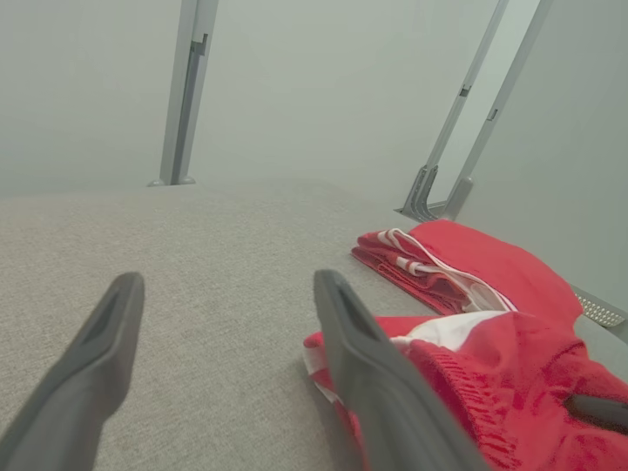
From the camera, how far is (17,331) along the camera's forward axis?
20.5 centimetres

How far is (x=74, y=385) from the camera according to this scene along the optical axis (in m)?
0.07

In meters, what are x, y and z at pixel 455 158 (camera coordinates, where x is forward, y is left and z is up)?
(1.397, -0.419, 0.235)

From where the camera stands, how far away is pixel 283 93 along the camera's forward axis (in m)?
0.87

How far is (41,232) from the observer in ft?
0.96

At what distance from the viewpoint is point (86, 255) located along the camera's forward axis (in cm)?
28.3

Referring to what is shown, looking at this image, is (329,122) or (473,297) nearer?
(473,297)

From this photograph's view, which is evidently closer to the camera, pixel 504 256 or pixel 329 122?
pixel 504 256

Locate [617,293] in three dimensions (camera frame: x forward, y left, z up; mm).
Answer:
(1140, -705, -137)

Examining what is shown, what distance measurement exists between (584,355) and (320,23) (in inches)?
30.23

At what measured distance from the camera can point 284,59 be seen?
83.1 centimetres

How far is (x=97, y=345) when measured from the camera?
7.3 centimetres

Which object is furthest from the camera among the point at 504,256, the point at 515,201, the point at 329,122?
the point at 515,201

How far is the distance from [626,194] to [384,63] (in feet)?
2.05

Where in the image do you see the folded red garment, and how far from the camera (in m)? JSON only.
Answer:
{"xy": [462, 261], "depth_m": 0.410}

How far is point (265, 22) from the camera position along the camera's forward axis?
2.492 feet

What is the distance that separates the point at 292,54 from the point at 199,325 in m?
0.71

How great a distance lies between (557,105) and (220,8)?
89.3 centimetres
